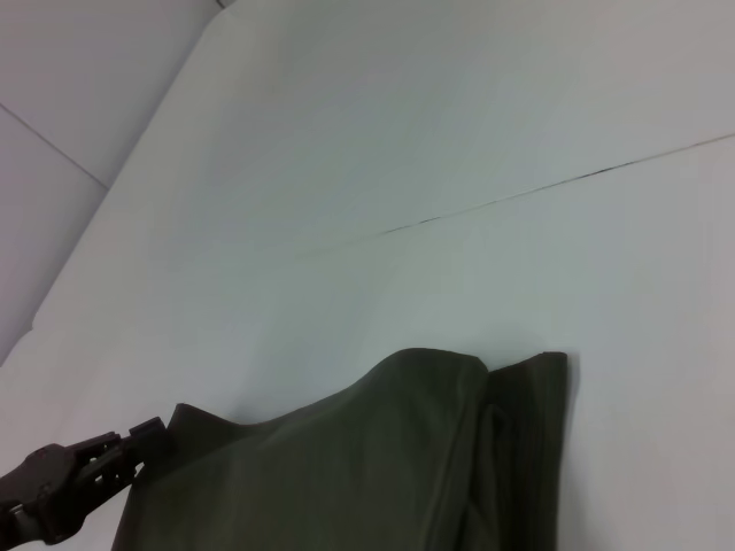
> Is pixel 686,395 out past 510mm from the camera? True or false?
False
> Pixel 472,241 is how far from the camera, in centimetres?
39.9cm
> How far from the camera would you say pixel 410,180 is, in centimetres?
47.8cm
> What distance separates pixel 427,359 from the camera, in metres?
0.364m
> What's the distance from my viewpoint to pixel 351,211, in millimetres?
504mm
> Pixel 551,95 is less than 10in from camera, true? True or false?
False
